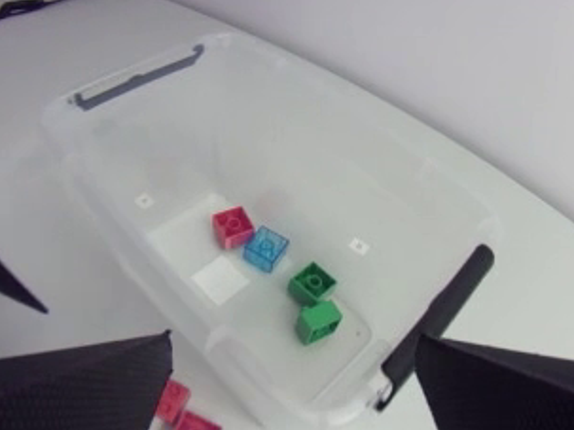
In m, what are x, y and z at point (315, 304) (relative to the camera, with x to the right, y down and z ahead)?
(0.025, 0.078, 0.372)

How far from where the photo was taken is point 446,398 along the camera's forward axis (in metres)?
0.087

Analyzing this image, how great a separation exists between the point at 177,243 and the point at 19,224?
18.3cm

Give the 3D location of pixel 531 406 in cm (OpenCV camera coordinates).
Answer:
(3.9, 3.0, 5.6)

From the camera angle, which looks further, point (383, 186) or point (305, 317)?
point (305, 317)

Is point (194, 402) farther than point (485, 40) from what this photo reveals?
No

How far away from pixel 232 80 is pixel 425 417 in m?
0.344

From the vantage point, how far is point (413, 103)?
615 mm

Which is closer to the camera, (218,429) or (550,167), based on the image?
(218,429)

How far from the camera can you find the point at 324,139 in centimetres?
33.0

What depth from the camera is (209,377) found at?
0.338 metres

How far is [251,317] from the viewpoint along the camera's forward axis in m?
0.378

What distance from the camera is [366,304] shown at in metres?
0.397

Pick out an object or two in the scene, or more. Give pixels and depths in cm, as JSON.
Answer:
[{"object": "black handle strip", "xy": [434, 315], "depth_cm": 19.5}]

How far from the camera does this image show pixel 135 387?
0.082 metres

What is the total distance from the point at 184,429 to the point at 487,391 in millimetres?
281

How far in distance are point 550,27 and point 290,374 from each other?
0.491 metres

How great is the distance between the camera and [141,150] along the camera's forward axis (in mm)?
365
